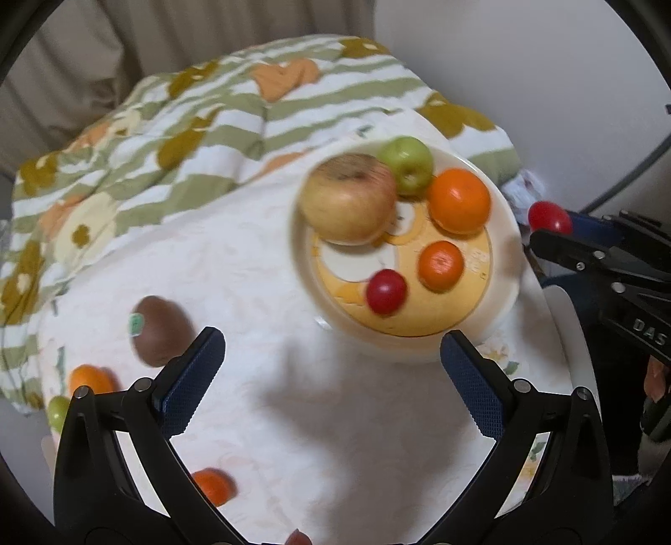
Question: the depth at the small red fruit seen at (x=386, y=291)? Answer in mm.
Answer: 174 mm

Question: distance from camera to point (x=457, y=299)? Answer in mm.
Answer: 192 mm

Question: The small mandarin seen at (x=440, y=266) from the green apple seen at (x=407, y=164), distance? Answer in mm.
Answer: 86 mm

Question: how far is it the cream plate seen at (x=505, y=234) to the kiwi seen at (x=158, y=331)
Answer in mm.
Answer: 299 mm

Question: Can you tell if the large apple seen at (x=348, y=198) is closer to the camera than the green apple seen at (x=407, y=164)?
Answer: Yes

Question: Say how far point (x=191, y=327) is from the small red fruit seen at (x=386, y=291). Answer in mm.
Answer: 167 mm

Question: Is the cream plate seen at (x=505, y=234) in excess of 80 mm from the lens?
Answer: Yes

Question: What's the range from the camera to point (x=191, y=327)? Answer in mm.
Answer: 195 mm

